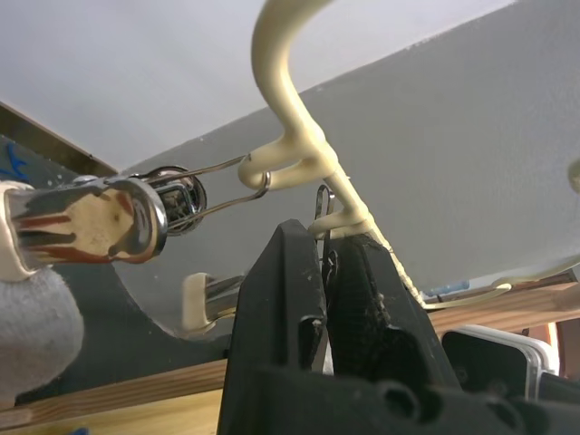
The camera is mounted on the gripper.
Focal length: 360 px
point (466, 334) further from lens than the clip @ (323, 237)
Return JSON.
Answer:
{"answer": true}
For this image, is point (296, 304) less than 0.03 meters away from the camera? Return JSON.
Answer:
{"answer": false}
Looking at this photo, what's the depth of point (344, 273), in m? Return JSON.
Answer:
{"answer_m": 0.077}
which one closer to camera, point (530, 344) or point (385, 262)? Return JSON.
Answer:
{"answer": "point (385, 262)"}
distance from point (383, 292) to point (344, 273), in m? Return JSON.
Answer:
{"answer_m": 0.012}
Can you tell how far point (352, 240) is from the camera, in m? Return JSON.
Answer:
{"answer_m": 0.080}
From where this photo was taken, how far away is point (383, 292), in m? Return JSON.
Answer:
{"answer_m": 0.067}
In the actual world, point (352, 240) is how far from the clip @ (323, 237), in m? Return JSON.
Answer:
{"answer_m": 0.008}
